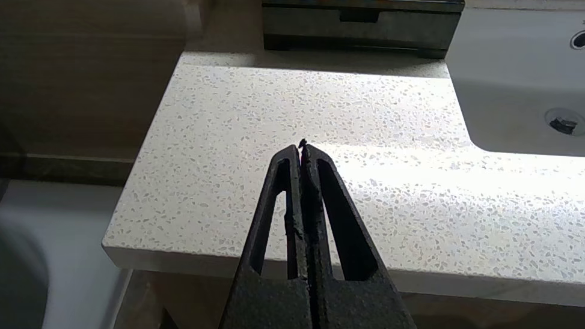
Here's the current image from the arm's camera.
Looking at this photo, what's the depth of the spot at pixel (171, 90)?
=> 43.4 cm
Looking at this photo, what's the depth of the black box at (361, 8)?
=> 43.5 cm
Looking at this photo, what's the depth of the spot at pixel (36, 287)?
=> 59.4 cm
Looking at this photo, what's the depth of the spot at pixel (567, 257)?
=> 29.9 cm
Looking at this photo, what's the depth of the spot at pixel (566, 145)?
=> 57.3 cm
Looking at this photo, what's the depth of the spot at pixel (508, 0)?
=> 57.2 cm
